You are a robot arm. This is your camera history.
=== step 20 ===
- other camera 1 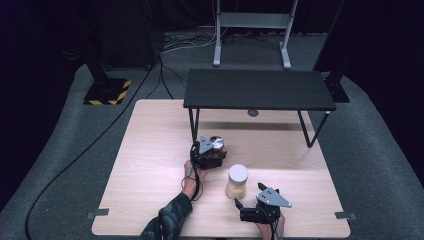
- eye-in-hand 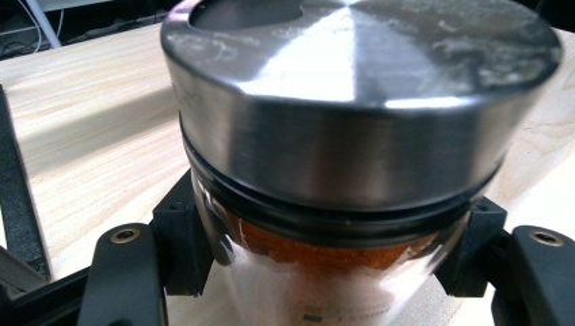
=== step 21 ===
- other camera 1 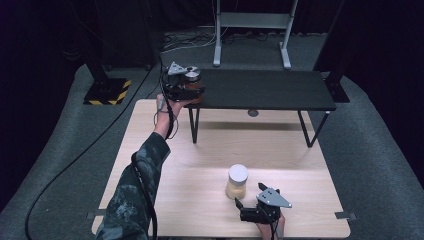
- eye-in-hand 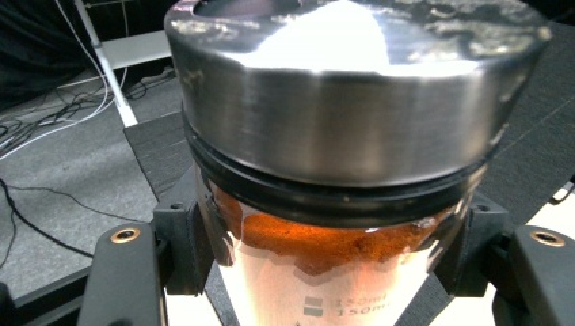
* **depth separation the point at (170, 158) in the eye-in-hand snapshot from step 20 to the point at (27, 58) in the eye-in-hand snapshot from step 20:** 8.1 cm
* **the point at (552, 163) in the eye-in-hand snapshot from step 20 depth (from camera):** 21.0 cm
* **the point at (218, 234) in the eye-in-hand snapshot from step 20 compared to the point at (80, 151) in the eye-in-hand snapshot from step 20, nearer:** the point at (218, 234) in the eye-in-hand snapshot from step 20
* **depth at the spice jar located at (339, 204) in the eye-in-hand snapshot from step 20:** 5.0 cm
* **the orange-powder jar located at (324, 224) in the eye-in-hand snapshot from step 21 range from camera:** 5.2 cm
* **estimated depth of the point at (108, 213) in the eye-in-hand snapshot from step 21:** 117.6 cm
